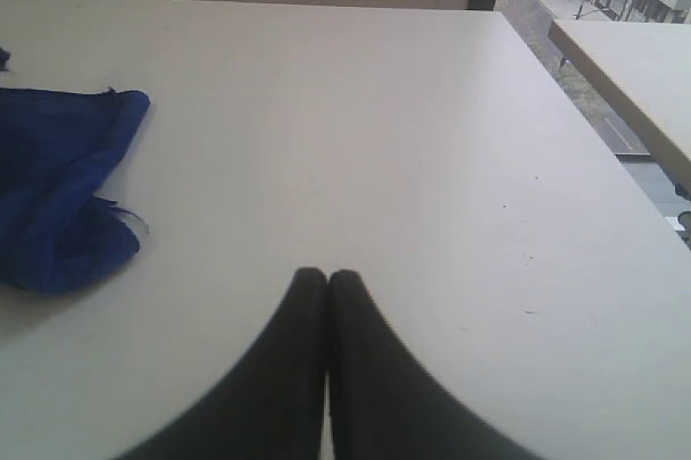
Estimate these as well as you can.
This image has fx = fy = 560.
Prompt: How far is the blue towel near (43, 187) displaced sideways from the gripper fingers in millimeters? Leave out the unit. Positive means right.
Response: -185

Prompt: How far forward along the tool axis does the blue towel near (43, 187) sit relative to the gripper's fingertips in millimeters? Leave out the unit.
Response: 248

